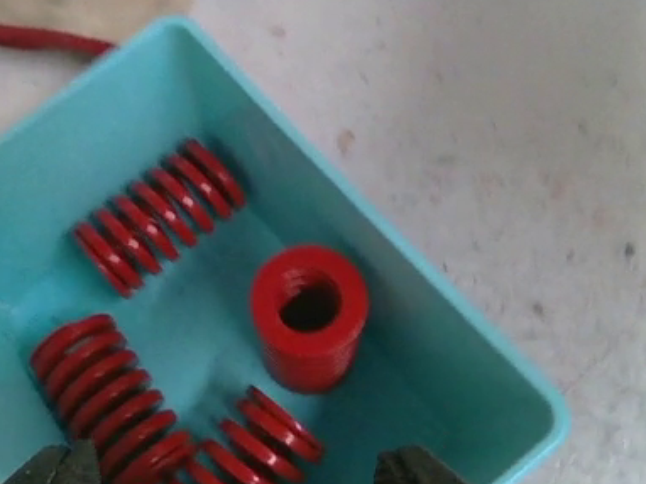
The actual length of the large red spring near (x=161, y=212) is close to 5.0 centimeters.
